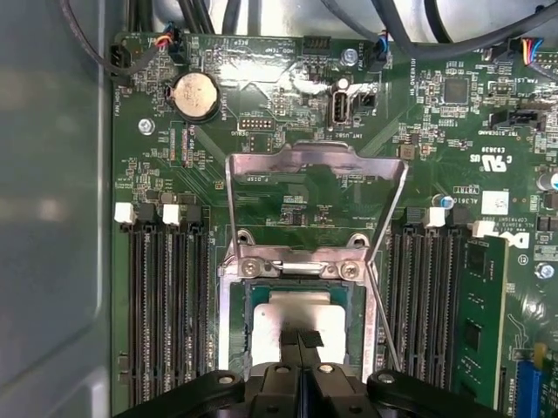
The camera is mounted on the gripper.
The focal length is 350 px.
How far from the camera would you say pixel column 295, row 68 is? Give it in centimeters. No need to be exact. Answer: Maybe 16 centimeters.
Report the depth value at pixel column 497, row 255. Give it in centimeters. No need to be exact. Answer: 14 centimeters or so.
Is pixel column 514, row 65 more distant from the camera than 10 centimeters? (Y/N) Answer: Y
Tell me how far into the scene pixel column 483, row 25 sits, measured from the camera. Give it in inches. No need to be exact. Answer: Estimated at 7 inches.
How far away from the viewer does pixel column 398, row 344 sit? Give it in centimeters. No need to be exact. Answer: Depth: 17 centimeters.
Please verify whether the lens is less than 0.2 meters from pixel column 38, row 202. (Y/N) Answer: Y
